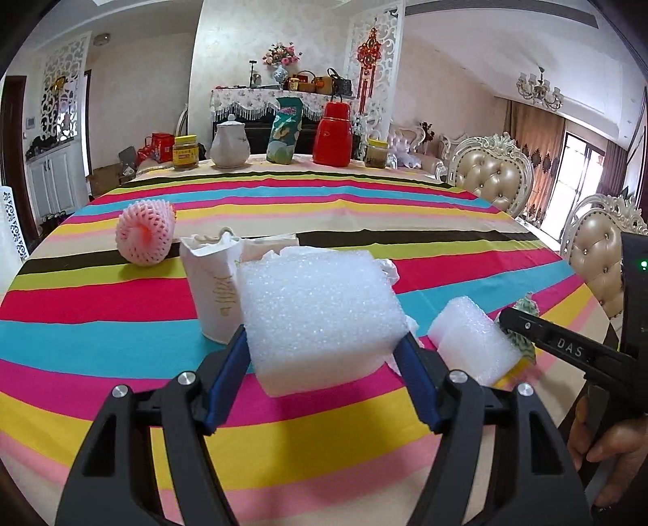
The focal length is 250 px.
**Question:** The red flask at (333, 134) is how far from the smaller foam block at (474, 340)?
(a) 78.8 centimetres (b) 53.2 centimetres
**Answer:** a

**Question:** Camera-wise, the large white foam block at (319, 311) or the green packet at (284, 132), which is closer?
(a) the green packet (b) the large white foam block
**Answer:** b

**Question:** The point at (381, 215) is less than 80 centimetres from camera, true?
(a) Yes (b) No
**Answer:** a

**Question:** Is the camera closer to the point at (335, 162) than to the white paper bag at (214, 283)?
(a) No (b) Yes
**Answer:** a

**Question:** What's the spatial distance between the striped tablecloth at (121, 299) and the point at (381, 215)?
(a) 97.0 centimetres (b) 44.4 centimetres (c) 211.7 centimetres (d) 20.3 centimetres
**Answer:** b

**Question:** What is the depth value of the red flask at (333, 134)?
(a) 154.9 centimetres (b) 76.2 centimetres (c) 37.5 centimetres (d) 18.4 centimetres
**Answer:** b

